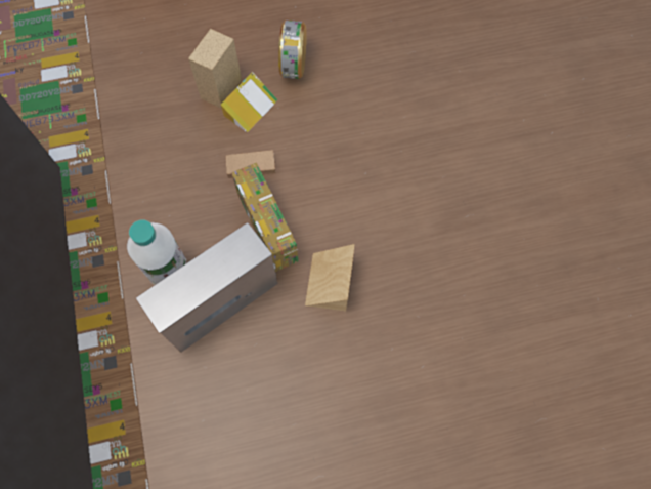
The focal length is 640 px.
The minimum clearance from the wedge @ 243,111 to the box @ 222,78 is 1.0 cm.
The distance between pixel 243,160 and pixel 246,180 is 8.6 cm.
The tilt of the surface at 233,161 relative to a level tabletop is 0°.
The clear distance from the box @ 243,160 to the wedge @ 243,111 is 4.4 cm.
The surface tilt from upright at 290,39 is 73°.
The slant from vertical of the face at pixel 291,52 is 47°.
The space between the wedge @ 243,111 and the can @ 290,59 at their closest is 2.9 cm.
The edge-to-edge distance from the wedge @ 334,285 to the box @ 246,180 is 1.9 cm.
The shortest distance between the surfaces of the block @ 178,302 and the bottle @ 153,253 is 3.1 cm.
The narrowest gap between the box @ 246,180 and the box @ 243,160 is 1.6 cm.
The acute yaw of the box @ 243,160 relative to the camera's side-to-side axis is 7°.
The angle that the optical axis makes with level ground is 69°.
